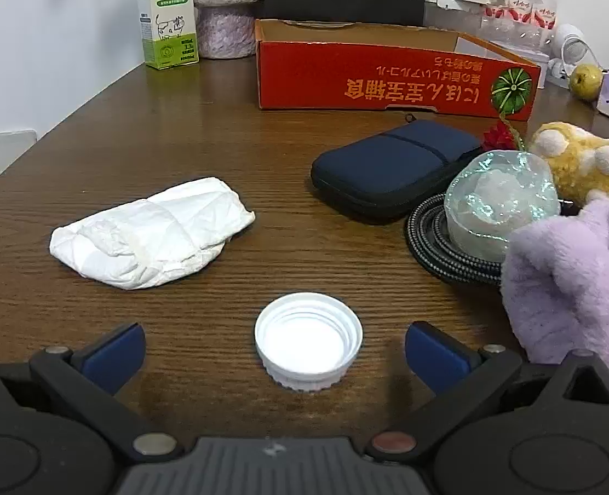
(1) Give the pixel coordinates of a navy case. It may not be in the frame, in which case answer "None".
Solution: column 393, row 165
(2) At which pixel can you see a white bottle cap, and how far away, in millimetres? It may not be in the frame, in which case answer "None".
Solution: column 308, row 341, 156 millimeters
(3) red cardboard box visible? Answer yes or no.
Solution: yes
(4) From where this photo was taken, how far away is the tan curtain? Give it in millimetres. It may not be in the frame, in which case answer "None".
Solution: None
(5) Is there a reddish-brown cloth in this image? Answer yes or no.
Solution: no
(6) Where in the image do you see a milk carton, and how far from the camera (in millimetres)? It may not be in the frame, in which case answer "None".
Solution: column 167, row 6, 517 millimeters
